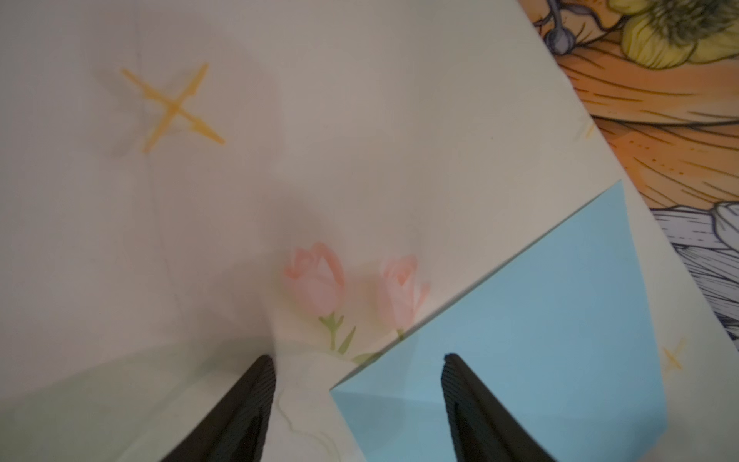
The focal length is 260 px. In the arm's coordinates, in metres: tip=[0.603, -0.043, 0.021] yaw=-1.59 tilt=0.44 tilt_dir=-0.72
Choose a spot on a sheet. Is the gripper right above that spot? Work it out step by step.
Sheet: at (539, 339)
Going straight down, the gripper lands at: (355, 354)
Error right in the image: about 0.109 m
Error up in the image: about -0.016 m (measured in the arm's xy plane; from this camera angle, the point appears above the landing spot)
Image right, in the arm's axes = (cos(yaw), sin(yaw)) = (cos(-1.59), sin(-1.59)) = (-0.019, -1.000)
Image up, in the arm's axes = (-sin(yaw), cos(yaw)) = (1.000, -0.019)
Move = error right * image right + error up * image up = 0.109 * (-0.019, -1.000) + (-0.016) * (1.000, -0.019) = (-0.018, -0.109) m
Goal = tip + move = (0.603, -0.043) + (-0.018, -0.109) = (0.585, -0.152) m
Length of the move = sqrt((-0.018)^2 + (-0.109)^2) = 0.110 m
Lined up (within 0.02 m)? 0.110 >= 0.02, so no
